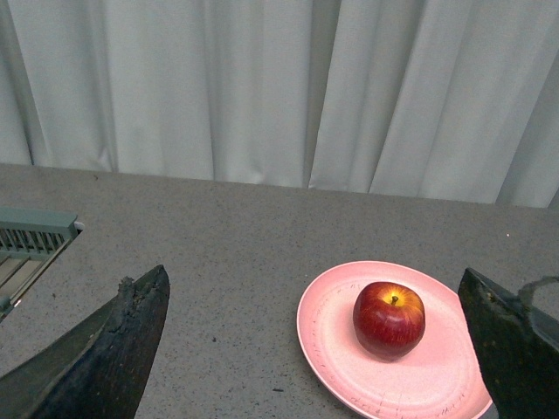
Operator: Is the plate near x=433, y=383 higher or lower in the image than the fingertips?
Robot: The plate near x=433, y=383 is lower in the image.
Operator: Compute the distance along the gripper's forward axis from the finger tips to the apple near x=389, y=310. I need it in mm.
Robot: 185 mm more.
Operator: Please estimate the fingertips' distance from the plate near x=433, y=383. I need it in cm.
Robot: That's about 35.1 cm.
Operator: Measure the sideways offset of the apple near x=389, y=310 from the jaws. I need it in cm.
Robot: Roughly 10.5 cm to the right for the apple near x=389, y=310.
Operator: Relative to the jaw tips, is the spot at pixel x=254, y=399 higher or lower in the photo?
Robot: In the photo, the spot at pixel x=254, y=399 appears lower than the jaw tips.
